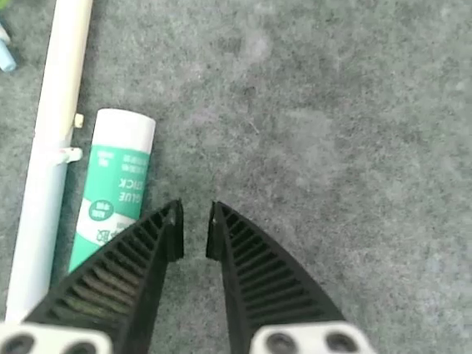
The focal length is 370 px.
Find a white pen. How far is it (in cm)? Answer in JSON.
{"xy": [57, 121], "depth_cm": 12.8}
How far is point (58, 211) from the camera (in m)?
0.131
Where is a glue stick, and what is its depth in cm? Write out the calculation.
Position in the image: (115, 180)
Opposite edges: (84, 188), (142, 199)
Size in the image = sqrt((142 - 84)^2 + (199 - 188)^2) = 59 px
Physical size: about 1.9 cm
Distance from the camera = focal length * physical size / size in the image = 370 * 1.9 / 59 = 11.9 cm
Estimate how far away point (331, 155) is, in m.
0.147
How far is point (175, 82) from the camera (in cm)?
14.3
